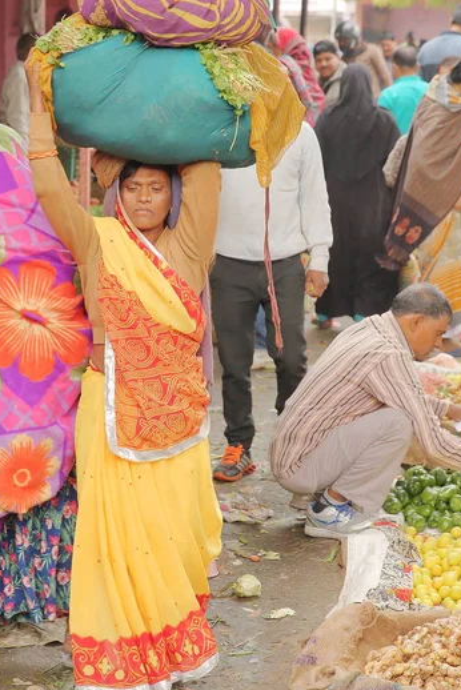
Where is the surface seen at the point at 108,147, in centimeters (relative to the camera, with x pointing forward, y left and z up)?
(366, 37, 61)

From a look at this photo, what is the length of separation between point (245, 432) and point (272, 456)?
0.83 metres

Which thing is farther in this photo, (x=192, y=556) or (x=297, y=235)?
(x=297, y=235)

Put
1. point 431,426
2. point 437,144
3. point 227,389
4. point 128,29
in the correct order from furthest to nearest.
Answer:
1. point 437,144
2. point 227,389
3. point 431,426
4. point 128,29

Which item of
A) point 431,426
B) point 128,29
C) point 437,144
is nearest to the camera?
point 128,29

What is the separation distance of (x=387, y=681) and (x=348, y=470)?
61.0 inches

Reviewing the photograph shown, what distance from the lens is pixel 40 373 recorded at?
152 inches

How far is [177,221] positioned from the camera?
382 cm

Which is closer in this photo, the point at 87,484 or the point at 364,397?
the point at 87,484

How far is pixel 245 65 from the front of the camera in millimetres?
3728

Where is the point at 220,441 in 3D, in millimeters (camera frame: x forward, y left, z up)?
(6960, 58, -562)

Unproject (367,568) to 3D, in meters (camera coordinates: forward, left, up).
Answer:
(4.97, -0.57, -0.93)

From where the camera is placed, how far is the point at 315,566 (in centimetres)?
524

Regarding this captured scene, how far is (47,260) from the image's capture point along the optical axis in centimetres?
384

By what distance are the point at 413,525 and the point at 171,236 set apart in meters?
2.34

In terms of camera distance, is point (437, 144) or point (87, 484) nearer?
point (87, 484)

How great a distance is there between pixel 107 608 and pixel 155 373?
2.41ft

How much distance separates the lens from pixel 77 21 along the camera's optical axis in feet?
12.2

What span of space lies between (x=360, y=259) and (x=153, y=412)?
236 inches

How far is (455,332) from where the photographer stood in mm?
9146

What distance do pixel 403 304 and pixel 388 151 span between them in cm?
436

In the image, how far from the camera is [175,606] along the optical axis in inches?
146

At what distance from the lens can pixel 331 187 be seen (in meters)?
9.46
